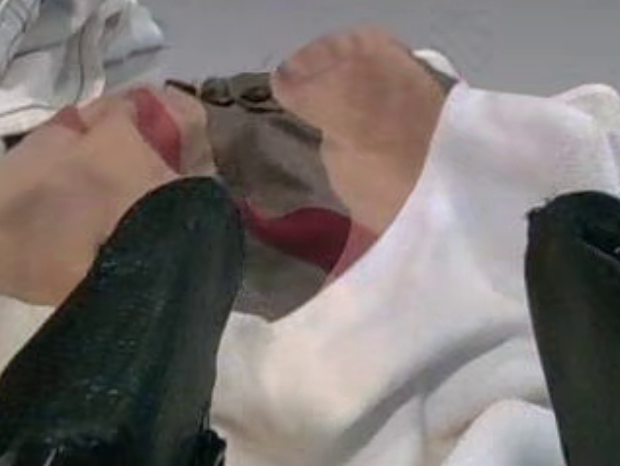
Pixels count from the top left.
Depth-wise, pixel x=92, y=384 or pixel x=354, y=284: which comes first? pixel x=92, y=384
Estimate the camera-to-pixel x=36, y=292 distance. 16.9 cm
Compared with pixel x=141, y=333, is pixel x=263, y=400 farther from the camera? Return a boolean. true
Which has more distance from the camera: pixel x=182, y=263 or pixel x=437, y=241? pixel x=437, y=241
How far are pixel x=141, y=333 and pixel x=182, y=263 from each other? 1.2 cm
